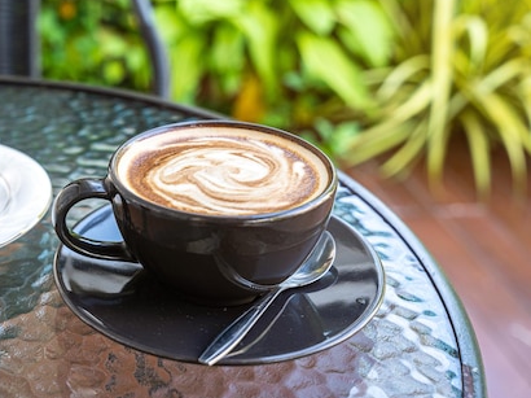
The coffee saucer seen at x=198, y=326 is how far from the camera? 55 centimeters.
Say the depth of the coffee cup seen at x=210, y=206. 56 centimeters.
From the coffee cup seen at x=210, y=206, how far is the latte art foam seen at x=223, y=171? 3 centimeters.
